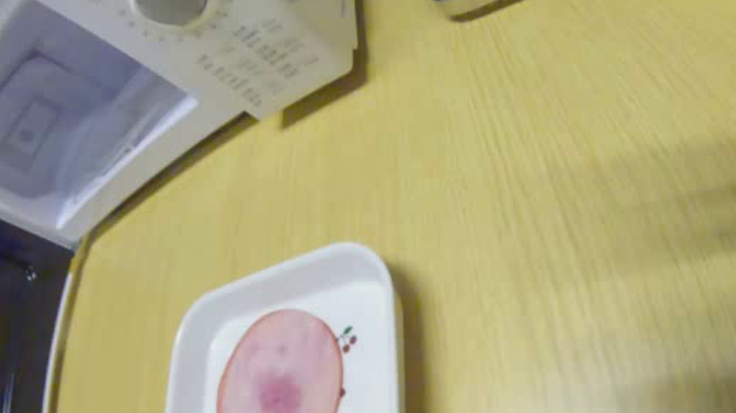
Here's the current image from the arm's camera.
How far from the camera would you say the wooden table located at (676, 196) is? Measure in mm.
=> 136 mm or so.
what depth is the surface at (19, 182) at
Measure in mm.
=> Close to 388 mm.
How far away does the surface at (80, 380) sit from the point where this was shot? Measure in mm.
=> It's roughly 315 mm from the lens.
